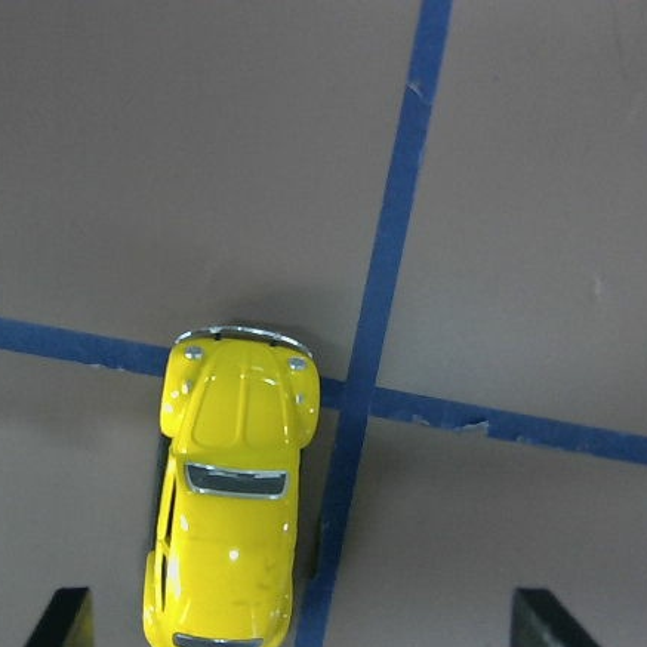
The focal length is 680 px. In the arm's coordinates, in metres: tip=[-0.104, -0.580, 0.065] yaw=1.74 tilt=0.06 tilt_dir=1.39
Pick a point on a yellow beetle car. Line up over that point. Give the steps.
Yellow beetle car: pixel (242, 385)
Going straight down, the gripper lands at: (282, 550)
Offset right in the image ≈ -0.011 m
Offset up in the image ≈ 0.045 m
Image right, in the arm's axes = (cos(yaw), sin(yaw)) = (cos(1.74), sin(1.74)) = (-0.168, 0.986)
Image up, in the arm's axes = (-sin(yaw), cos(yaw)) = (-0.986, -0.168)
Move = offset right × image right + offset up × image up = -0.011 × (-0.168, 0.986) + 0.045 × (-0.986, -0.168) = (-0.043, -0.018) m
New position = tip + move = (-0.104, -0.580) + (-0.043, -0.018) = (-0.147, -0.598) m
Length of the move = √((-0.043)² + (-0.018)²) = 0.047 m
Lined up already (within 0.02 m)? 0.047 ≥ 0.02, so no
